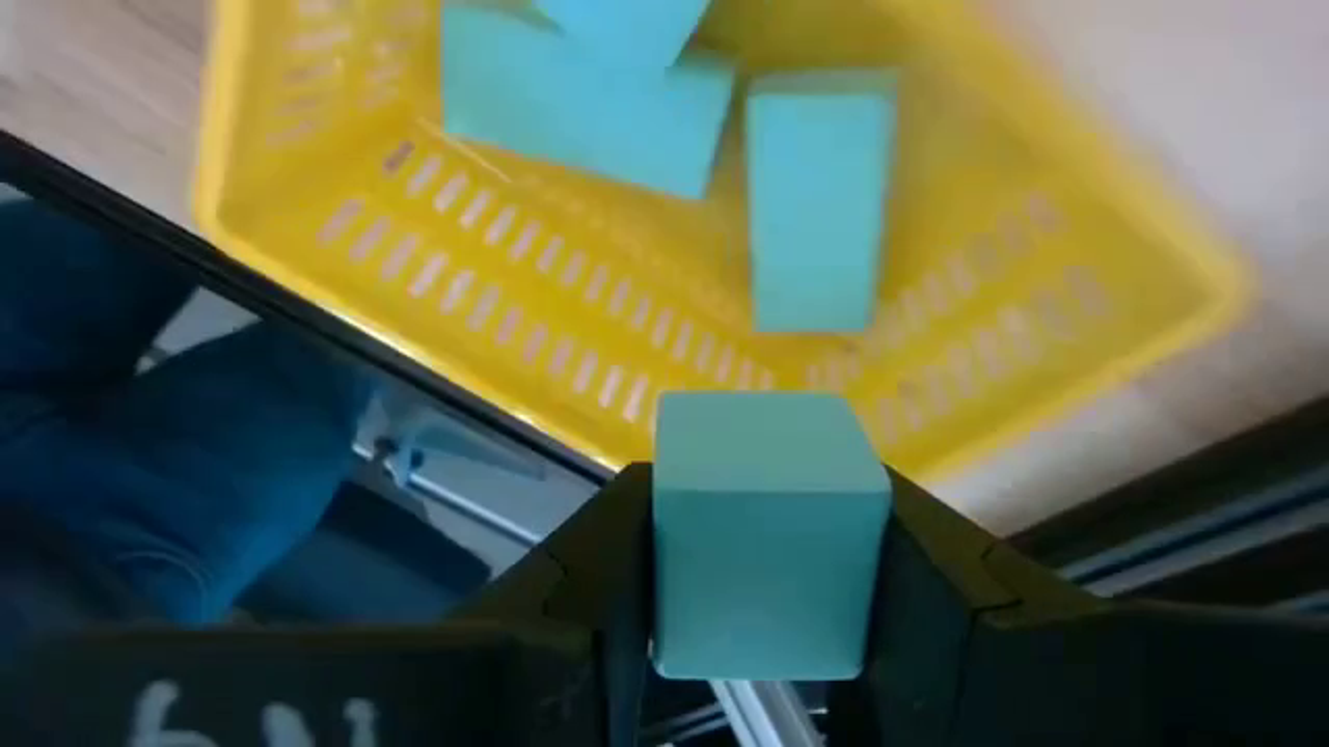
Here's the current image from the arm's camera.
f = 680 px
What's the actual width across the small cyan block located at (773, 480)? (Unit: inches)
Roughly 1 inch

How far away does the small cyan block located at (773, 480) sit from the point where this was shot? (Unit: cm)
Roughly 8 centimeters

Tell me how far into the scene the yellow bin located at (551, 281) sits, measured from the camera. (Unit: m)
Roughly 0.17 meters

